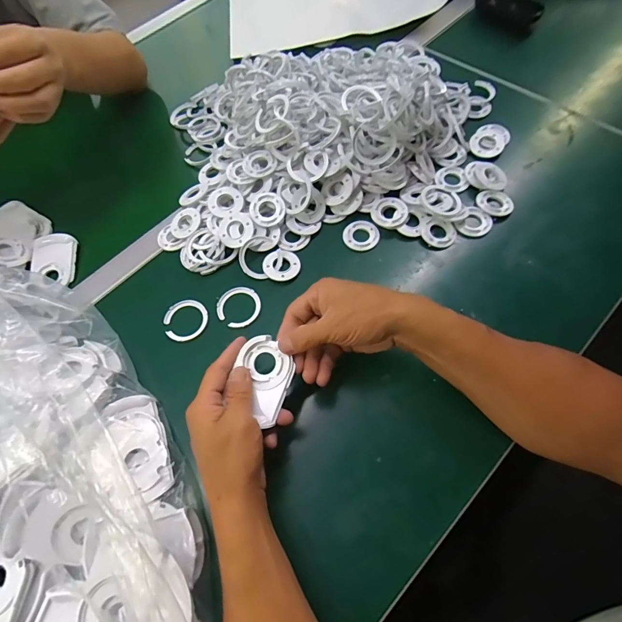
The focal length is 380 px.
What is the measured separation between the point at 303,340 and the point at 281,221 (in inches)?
7.93

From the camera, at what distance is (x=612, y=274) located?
430mm

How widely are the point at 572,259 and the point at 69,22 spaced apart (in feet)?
2.46

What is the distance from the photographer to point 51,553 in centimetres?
33.4

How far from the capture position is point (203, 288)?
463 millimetres

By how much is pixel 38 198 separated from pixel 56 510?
1.834 ft

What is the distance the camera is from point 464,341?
32.1cm

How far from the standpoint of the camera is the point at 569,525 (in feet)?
1.32

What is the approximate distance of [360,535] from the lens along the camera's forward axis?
1.113 feet

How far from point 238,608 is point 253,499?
0.236 ft

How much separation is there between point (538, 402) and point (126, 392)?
0.39 meters

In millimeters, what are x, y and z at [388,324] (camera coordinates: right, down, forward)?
(67, 11, 326)

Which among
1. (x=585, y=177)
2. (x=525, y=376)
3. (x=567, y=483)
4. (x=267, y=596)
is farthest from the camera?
(x=585, y=177)

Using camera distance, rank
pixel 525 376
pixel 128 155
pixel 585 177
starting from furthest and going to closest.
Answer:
1. pixel 128 155
2. pixel 585 177
3. pixel 525 376

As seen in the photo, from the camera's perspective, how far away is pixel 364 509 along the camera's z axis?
13.70 inches

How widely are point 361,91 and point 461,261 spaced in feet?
0.78

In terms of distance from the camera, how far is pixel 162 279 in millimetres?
469

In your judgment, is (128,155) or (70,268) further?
(128,155)

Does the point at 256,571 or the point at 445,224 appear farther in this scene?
the point at 445,224

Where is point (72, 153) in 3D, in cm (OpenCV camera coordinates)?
(-42.7, -28.2, 68.0)

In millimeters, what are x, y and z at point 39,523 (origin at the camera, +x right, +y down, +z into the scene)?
(-238, 187, 334)

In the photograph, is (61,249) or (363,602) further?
(61,249)

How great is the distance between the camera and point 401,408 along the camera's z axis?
0.38 metres
